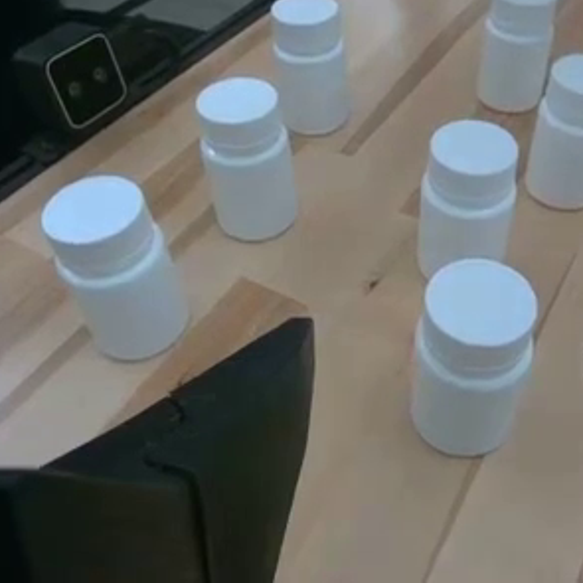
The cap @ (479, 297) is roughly 3.4 centimetres across.
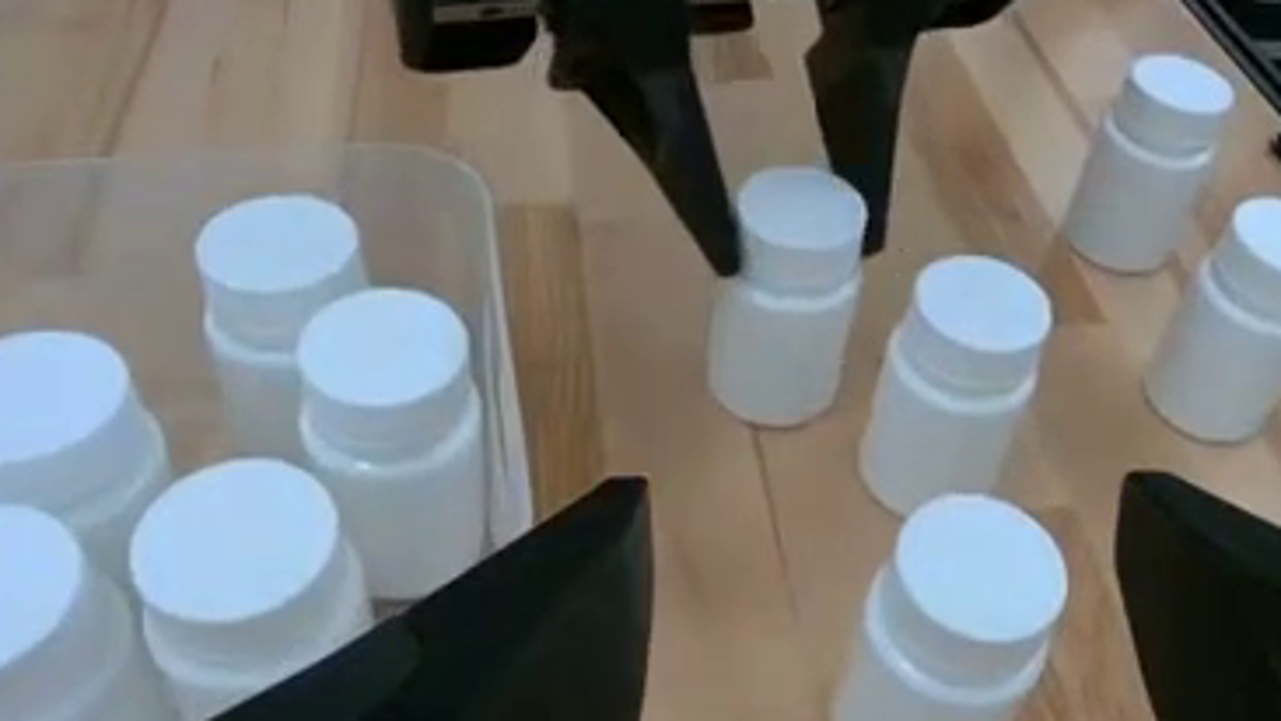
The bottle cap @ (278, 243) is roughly 3.4 centimetres across.
